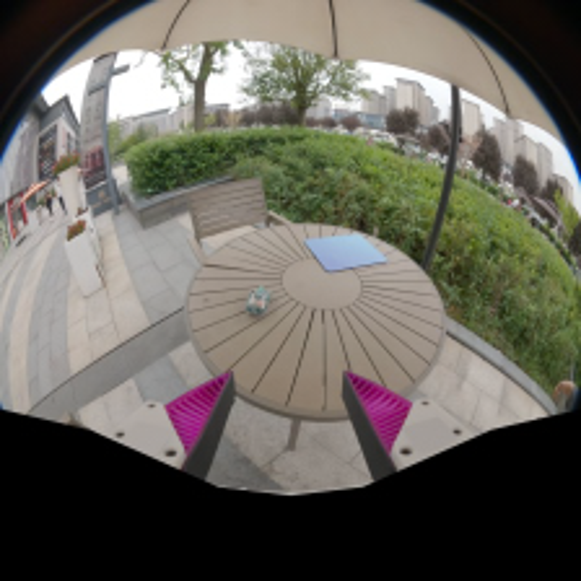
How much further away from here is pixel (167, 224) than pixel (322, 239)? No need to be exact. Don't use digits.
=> One hundred eighty-seven centimetres.
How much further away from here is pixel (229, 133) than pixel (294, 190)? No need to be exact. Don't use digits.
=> Fifty centimetres.
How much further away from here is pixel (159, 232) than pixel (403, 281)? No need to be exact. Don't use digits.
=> One hundred eighty-eight centimetres.
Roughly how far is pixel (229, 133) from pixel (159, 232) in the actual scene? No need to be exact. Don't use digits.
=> Two hundred eight centimetres.
